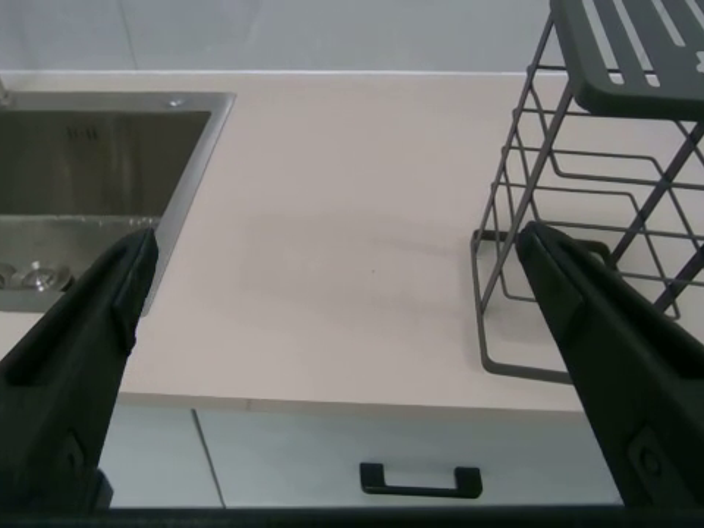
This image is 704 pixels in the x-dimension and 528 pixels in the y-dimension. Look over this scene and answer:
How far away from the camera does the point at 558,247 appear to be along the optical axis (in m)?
0.120

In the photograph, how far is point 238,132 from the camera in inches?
22.73

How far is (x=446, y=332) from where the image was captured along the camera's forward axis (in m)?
0.366

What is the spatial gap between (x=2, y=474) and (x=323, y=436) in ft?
1.063

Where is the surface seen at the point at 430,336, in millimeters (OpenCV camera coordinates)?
(56, 54, 361)

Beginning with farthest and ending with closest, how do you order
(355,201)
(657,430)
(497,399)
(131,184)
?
(131,184)
(355,201)
(497,399)
(657,430)

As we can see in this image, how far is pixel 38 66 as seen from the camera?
2.267 feet

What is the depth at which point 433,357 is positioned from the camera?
347 mm

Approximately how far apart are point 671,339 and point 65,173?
0.735m

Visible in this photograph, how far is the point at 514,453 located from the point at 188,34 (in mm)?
675

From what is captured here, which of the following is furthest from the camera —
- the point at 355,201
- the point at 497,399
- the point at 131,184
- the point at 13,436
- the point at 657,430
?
the point at 131,184

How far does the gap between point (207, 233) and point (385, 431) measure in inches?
9.08

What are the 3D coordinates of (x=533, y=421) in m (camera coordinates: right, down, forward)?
(0.119, 0.105, 0.331)

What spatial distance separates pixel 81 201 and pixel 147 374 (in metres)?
0.462

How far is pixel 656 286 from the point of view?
1.375 feet

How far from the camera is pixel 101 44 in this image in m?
0.680

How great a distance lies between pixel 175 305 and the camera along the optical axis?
36.4 centimetres

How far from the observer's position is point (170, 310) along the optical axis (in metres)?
0.361

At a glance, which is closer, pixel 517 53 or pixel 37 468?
pixel 37 468

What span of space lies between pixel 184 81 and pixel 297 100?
183 mm

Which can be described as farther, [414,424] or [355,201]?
[355,201]

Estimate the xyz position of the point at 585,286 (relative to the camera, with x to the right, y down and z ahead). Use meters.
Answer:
(0.049, 0.005, 0.107)

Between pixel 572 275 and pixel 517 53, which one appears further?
pixel 517 53
